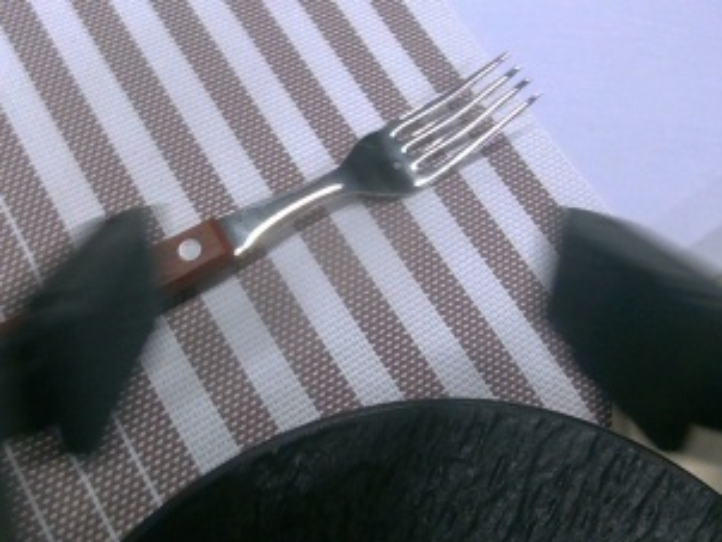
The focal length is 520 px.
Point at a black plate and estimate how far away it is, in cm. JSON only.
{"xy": [441, 483], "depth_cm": 12.1}
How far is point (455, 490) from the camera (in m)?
0.121
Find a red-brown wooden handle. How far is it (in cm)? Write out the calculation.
Pixel: (194, 256)
Endpoints: (180, 234), (204, 283)
Size in the image = sqrt((204 - 180)^2 + (283 - 234)^2) = 55 px
Physical size ≈ 1.5 cm
Distance = focal length * physical size / size in the image = 520 * 1.5 / 55 = 14.2 cm
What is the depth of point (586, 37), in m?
0.192
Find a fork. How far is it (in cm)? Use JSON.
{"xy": [407, 156], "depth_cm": 16.4}
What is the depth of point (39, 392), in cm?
6.9
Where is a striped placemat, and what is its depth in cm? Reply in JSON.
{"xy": [20, 118], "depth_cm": 15.0}
